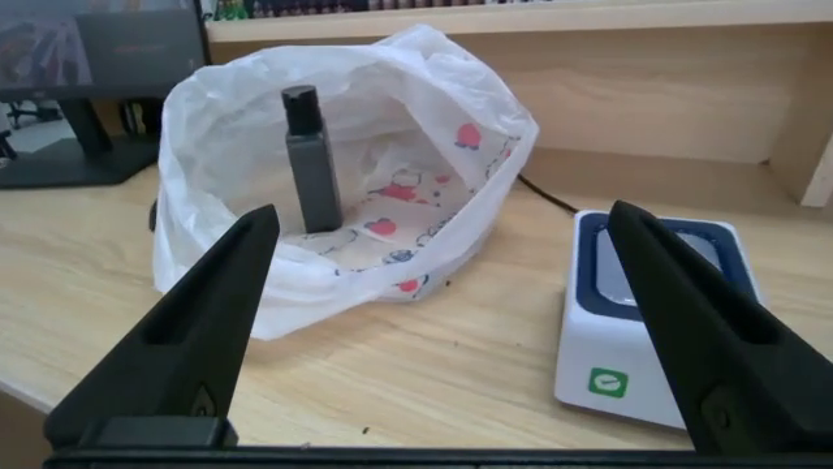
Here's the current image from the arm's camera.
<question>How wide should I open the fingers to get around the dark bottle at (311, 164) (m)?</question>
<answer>0.036 metres</answer>
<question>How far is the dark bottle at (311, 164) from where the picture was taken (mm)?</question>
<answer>385 millimetres</answer>
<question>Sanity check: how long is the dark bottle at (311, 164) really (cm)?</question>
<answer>13.4 centimetres</answer>
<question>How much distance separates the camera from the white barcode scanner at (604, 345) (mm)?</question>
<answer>216 millimetres</answer>
